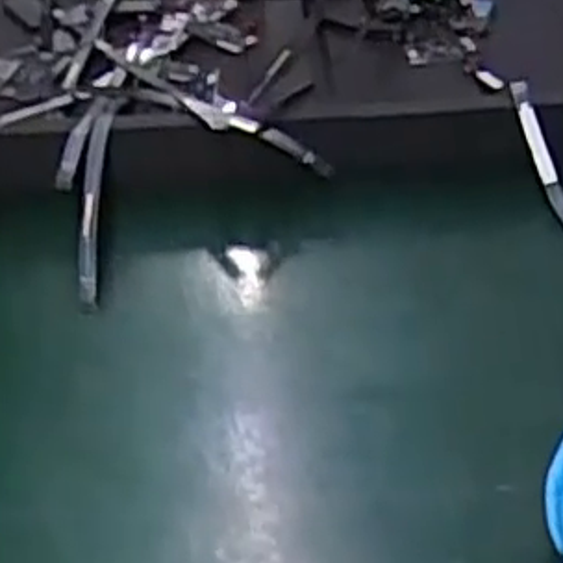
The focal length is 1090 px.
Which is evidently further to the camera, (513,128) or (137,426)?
(513,128)

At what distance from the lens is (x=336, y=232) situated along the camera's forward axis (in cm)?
48.8

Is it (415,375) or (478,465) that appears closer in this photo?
(478,465)

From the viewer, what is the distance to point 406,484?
382mm

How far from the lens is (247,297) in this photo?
46.9 cm

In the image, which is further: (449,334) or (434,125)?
(434,125)

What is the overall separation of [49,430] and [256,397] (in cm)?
7.8

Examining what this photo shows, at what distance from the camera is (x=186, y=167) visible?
49.9cm

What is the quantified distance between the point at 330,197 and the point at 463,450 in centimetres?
14.8

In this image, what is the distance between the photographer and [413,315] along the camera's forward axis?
45.9 centimetres

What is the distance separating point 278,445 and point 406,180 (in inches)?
6.18

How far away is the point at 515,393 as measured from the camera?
41.4 cm

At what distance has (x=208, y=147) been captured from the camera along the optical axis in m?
0.497

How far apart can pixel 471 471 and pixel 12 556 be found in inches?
6.36

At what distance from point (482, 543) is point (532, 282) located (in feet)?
0.492

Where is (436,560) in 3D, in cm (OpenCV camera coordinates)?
(5.1, 9.3, 35.4)

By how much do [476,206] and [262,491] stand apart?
0.184m

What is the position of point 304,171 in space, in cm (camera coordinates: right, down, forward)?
(1.1, -4.9, 49.7)

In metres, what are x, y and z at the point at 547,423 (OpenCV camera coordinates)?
(0.100, 0.053, 0.401)

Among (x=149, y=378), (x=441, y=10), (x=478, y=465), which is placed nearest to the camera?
(x=478, y=465)

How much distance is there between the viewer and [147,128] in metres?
0.504

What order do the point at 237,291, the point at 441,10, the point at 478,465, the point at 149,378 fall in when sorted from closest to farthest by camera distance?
the point at 478,465, the point at 149,378, the point at 237,291, the point at 441,10

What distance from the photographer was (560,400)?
16.04 inches
